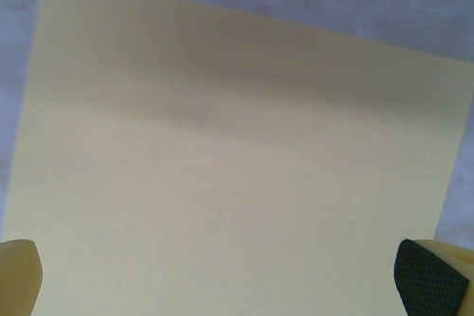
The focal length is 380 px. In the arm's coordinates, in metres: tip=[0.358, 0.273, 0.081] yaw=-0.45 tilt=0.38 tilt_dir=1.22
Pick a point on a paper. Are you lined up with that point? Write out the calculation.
Paper: pixel (226, 170)
Spot straight below the gripper: (226, 186)
Offset right in the picture ≈ 0.000 m
Offset up in the picture ≈ 0.008 m
Picture right, in the arm's axes = (cos(yaw), sin(yaw)) = (cos(-0.45), sin(-0.45)) = (0.900, -0.435)
Picture up, in the arm's axes = (-sin(yaw), cos(yaw)) = (0.435, 0.900)
Move = offset right * picture right + offset up * picture up = 0.000 * (0.900, -0.435) + 0.008 * (0.435, 0.900) = (0.003, 0.007) m
Goal = tip + move = (0.358, 0.273) + (0.003, 0.007) = (0.361, 0.280) m
Distance to move = sqrt(0.003^2 + 0.007^2) = 0.008 m
Lined up (within 0.02 m)? 0.008 < 0.02, so yes
